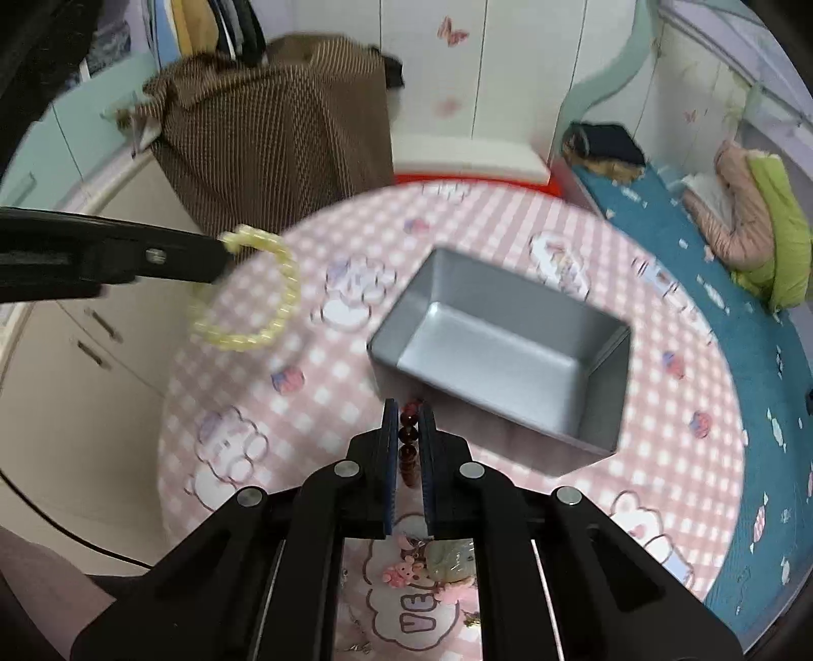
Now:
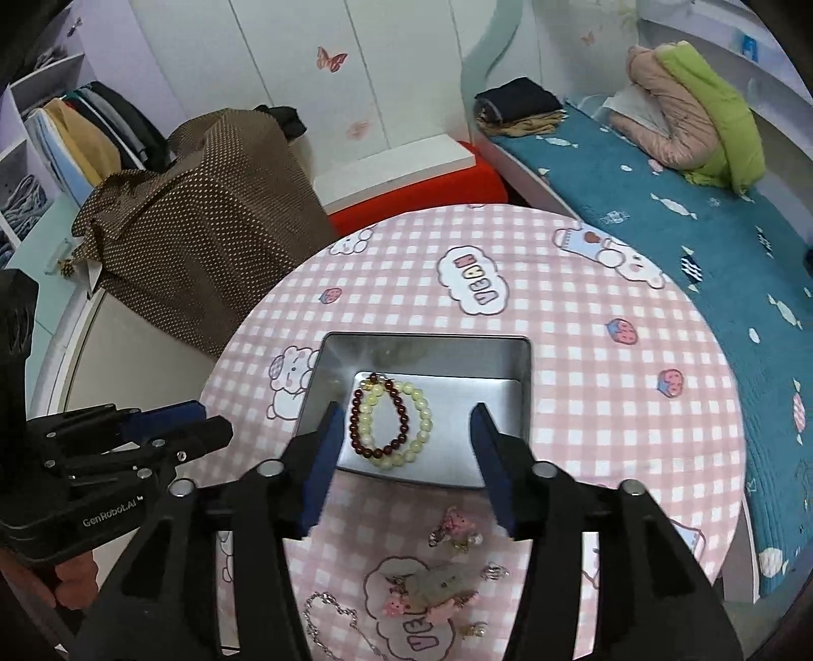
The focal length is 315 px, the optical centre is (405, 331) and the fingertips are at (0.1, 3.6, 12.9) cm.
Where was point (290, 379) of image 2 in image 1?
[351, 288]
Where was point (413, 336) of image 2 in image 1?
[524, 281]
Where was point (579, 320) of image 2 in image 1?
[643, 338]
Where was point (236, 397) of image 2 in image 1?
[275, 288]
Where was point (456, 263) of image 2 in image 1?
[548, 246]
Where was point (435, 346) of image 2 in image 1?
[535, 299]
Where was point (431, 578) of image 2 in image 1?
[458, 549]
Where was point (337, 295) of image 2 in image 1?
[422, 229]
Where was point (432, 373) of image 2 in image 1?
[509, 328]
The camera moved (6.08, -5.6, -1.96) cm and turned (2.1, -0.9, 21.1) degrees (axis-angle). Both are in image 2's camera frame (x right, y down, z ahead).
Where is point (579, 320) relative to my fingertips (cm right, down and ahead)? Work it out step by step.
Match in image 1: (643, 338)
Lens distortion: too large to triangulate
Depth by eye ≈ 25.1 cm
Right of the camera ≈ 15.5 cm
Down from the camera ≈ -1.0 cm
Offset = (right, down, depth) − fingertips = (15.5, -1.0, 25.1) − (0.1, 3.6, 12.9) = (15.4, -4.6, 12.2) cm
If I closed now, would that point be between the fingertips? no
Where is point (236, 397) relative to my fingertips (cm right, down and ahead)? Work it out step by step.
Match in image 1: (275, 288)
Lens distortion: too large to triangulate
Depth by eye ≈ 29.6 cm
Right of the camera ≈ -18.2 cm
Down from the camera ≈ 7.1 cm
Offset = (right, down, depth) − fingertips = (-18.2, 7.1, 29.6) − (0.1, 3.6, 12.9) = (-18.3, 3.5, 16.7) cm
If I closed now, would that point be between the fingertips? no
